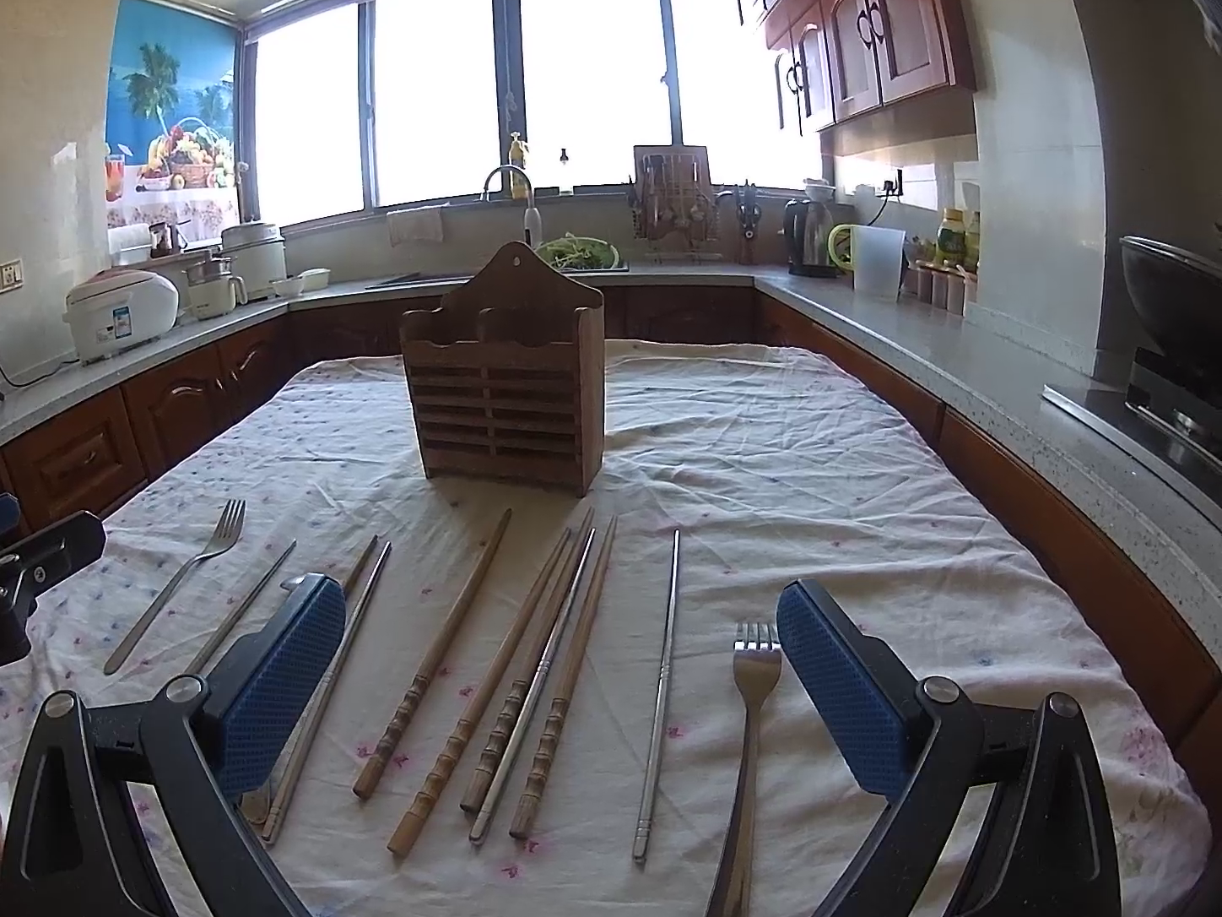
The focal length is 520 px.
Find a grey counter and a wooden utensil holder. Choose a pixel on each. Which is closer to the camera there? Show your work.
Grey counter: at (927, 339), depth ≈ 60.6 cm
Wooden utensil holder: at (507, 394), depth ≈ 38.3 cm
Comparison: 38.3 < 60.6
Answer: wooden utensil holder
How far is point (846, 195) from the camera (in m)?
1.697
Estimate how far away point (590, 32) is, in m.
1.704
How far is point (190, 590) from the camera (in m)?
0.279
